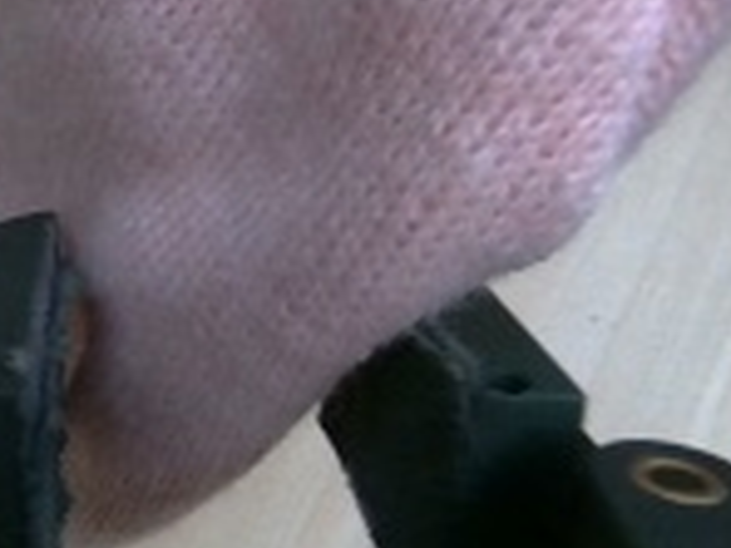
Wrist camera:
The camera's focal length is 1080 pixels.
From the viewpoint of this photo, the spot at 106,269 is 10.2 cm away.
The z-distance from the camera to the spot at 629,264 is 25.8 cm.
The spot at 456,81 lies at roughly 9.6 cm from the camera.
